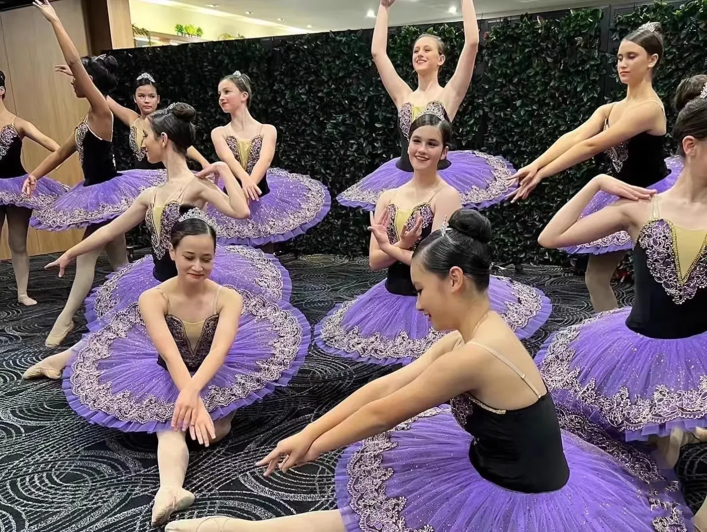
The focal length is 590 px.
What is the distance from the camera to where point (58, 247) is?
21.1 ft

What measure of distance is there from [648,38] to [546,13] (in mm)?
1952

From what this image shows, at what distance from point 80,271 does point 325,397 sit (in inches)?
65.2

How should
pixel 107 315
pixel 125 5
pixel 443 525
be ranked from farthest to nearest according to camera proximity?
pixel 125 5, pixel 107 315, pixel 443 525

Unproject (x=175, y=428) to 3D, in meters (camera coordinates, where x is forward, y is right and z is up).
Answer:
(1.99, -0.60, -0.55)

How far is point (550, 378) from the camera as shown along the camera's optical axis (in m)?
1.86

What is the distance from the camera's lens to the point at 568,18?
13.2 feet

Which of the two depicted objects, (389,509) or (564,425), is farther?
(564,425)

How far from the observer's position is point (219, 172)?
2.62 m

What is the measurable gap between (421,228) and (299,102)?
10.2 feet

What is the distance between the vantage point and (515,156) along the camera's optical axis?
452 cm

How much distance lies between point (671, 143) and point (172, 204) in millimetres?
3186

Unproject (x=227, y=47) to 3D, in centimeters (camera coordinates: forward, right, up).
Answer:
(523, -112, 195)

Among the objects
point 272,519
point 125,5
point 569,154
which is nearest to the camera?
point 272,519

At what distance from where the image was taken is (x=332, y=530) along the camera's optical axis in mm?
1438

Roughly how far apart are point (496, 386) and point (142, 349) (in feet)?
5.45

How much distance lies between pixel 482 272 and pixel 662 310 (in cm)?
78

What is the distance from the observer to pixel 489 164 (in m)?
3.30

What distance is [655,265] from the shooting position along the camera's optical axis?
5.81 ft

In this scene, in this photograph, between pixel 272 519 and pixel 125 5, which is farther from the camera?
pixel 125 5

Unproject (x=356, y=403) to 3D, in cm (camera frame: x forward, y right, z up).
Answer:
(146, 1, -34)

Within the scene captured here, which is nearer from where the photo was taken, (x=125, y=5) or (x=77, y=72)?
(x=77, y=72)

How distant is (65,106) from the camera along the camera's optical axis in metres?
6.06
